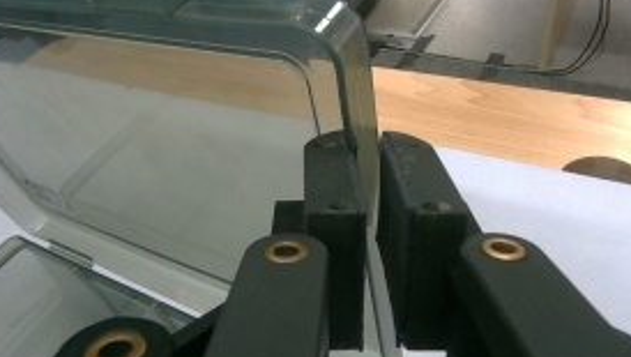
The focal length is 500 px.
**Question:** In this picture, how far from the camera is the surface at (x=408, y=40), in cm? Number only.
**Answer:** 174.4

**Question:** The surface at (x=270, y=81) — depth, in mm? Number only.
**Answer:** 105

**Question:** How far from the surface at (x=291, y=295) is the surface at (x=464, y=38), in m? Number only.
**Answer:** 1.779

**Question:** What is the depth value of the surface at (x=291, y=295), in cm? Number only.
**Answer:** 6.1

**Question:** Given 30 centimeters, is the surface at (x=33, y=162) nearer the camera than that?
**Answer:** Yes

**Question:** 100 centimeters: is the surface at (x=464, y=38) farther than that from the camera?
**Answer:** Yes

